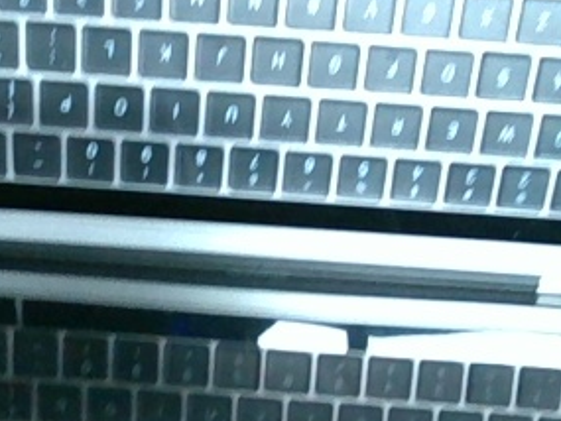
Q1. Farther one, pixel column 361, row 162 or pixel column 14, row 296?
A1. pixel column 361, row 162

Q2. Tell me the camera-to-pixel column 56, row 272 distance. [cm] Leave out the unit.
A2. 25.9

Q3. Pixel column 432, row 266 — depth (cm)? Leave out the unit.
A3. 28.3

